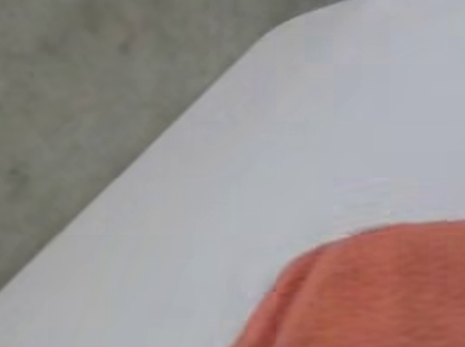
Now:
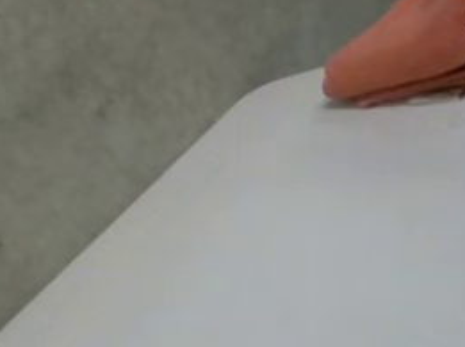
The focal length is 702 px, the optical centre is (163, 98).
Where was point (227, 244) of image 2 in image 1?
[255, 170]
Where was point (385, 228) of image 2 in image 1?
[418, 147]
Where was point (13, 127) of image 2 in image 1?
[36, 61]
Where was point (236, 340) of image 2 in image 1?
[266, 258]
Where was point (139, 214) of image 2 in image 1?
[165, 147]
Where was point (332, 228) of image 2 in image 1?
[362, 150]
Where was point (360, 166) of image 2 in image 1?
[390, 90]
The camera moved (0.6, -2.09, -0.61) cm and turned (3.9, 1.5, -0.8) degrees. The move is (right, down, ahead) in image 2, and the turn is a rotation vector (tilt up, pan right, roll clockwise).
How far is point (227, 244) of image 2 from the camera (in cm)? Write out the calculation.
Same point in image 1: (255, 170)
Lens distortion: small
With the camera's turn undone = (255, 170) rotated by (-3.9, -1.5, 0.8) degrees = (236, 220)
Parallax in y = 220 - 244 = -24 px
Pixels from centre = 220 - 98 = 122 px
Depth = (focal length * move down - pixels from centre * move ahead) / parallax = (702 * (-2.09) - 122 * (-0.61)) / (-24) = (-1467.18 - (-74.42)) / (-24) = -1392.76 / (-24) = 58.0 cm
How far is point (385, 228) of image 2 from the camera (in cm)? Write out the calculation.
Same point in image 1: (418, 147)
Lens distortion: small
With the camera's turn undone = (418, 147) rotated by (-3.9, -1.5, 0.8) degrees = (398, 198)
Parallax in y = 198 - 228 = -30 px
Pixels from centre = 198 - 98 = 100 px
Depth = (focal length * move down - pixels from centre * move ahead) / parallax = (702 * (-2.09) - 100 * (-0.61)) / (-30) = (-1467.18 - (-61)) / (-30) = -1406.18 / (-30) = 46.9 cm
